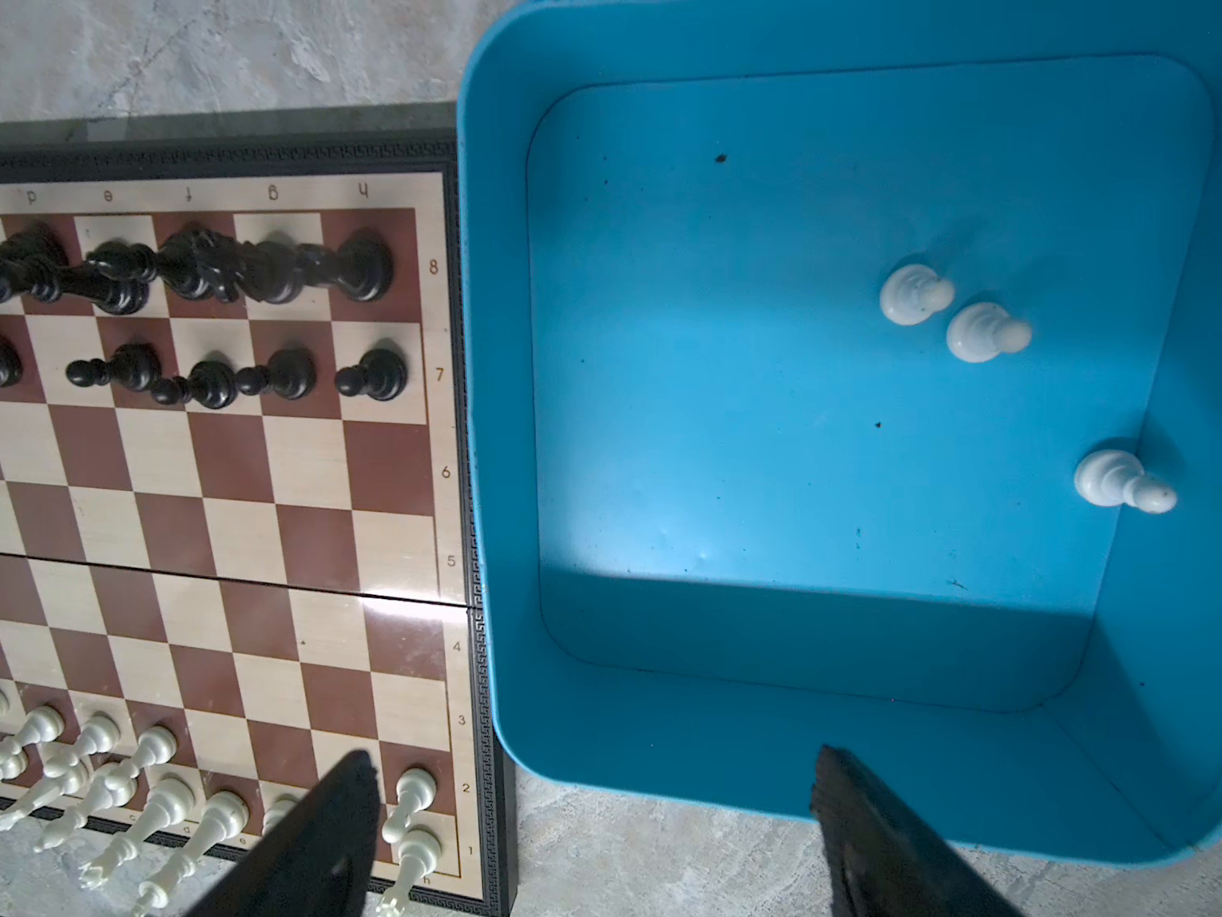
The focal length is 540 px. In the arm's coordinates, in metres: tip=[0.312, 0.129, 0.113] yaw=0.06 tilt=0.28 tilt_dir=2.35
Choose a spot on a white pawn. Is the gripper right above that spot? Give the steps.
White pawn: pixel (1112, 481)
Going straight down, the gripper lands at: (641, 544)
Gap right in the image ≈ 0.134 m
Gap up in the image ≈ 0.031 m
Image right, in the arm's axes = (cos(yaw), sin(yaw)) = (cos(0.06), sin(0.06)) = (0.998, 0.060)
Image up, in the arm's axes = (-sin(yaw), cos(yaw)) = (-0.060, 0.998)
Move = gap right * image right + gap up * image up = 0.134 * (0.998, 0.060) + 0.031 * (-0.060, 0.998) = (0.132, 0.039) m
Target = tip + move = (0.312, 0.129) + (0.132, 0.039) = (0.444, 0.168) m
Distance to move = sqrt(0.132^2 + 0.039^2) = 0.138 m
Lined up (within 0.02 m)? 0.138 >= 0.02, so no
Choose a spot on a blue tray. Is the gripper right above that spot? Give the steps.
Blue tray: pixel (792, 544)
Going straight down, the gripper lands at: (641, 544)
Gap right in the image ≈ 0.051 m
Gap up in the image ≈ 0.004 m
Image right, in the arm's axes = (cos(yaw), sin(yaw)) = (cos(0.06), sin(0.06)) = (0.998, 0.060)
Image up, in the arm's axes = (-sin(yaw), cos(yaw)) = (-0.060, 0.998)
Move = gap right * image right + gap up * image up = 0.051 * (0.998, 0.060) + 0.004 * (-0.060, 0.998) = (0.051, 0.007) m
Target = tip + move = (0.312, 0.129) + (0.051, 0.007) = (0.363, 0.136) m
Distance to move = sqrt(0.051^2 + 0.007^2) = 0.051 m
Lined up (within 0.02 m)? 0.051 >= 0.02, so no
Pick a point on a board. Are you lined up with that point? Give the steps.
Board: pixel (201, 570)
Going straight down, the gripper lands at: (641, 544)
Gap right in the image ≈ -0.172 m
Gap up in the image ≈ -0.016 m
Image right, in the arm's axes = (cos(yaw), sin(yaw)) = (cos(0.06), sin(0.06)) = (0.998, 0.060)
Image up, in the arm's axes = (-sin(yaw), cos(yaw)) = (-0.060, 0.998)
Move = gap right * image right + gap up * image up = -0.172 * (0.998, 0.060) + (-0.016) * (-0.060, 0.998) = (-0.171, -0.026) m
Target = tip + move = (0.312, 0.129) + (-0.171, -0.026) = (0.141, 0.103) m
Distance to move = sqrt((-0.171)^2 + (-0.026)^2) = 0.173 m
Lined up (within 0.02 m)? 0.173 >= 0.02, so no
